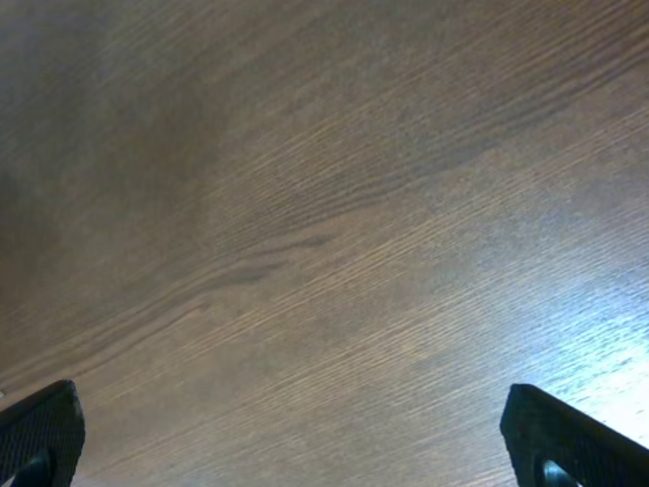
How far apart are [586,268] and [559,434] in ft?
0.764

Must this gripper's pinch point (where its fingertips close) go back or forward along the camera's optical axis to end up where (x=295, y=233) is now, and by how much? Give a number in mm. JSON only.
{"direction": "forward", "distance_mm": 203}

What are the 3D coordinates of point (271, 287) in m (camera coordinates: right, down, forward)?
(-0.037, 0.030, 0.301)

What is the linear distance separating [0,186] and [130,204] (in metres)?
0.113

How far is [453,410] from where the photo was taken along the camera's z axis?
0.951 ft

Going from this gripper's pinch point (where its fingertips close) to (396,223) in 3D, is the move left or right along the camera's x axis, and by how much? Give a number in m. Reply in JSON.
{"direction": "right", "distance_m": 0.053}

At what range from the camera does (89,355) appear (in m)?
0.320

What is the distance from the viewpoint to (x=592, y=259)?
277 millimetres

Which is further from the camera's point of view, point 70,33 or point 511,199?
point 70,33

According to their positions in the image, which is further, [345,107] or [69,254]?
[69,254]

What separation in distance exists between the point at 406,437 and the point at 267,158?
0.208 m

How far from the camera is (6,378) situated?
1.080 ft

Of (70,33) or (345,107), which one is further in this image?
(70,33)

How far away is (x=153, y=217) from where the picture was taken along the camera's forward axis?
31.0 centimetres

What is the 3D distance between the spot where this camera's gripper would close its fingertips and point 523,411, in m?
0.046

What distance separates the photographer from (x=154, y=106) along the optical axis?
30.8cm

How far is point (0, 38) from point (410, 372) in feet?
1.293

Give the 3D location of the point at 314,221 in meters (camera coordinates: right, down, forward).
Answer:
(-0.007, -0.015, 0.296)

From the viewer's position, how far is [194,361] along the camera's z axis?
0.310 meters

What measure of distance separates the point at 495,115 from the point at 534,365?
159mm

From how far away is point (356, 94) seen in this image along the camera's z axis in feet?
0.953

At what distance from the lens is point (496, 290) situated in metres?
0.284

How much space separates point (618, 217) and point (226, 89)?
0.263 meters

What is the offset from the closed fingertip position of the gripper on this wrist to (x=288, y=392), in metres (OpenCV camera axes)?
(-0.019, 0.069, 0.207)

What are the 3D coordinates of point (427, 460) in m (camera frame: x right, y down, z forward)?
(0.068, 0.143, 0.293)
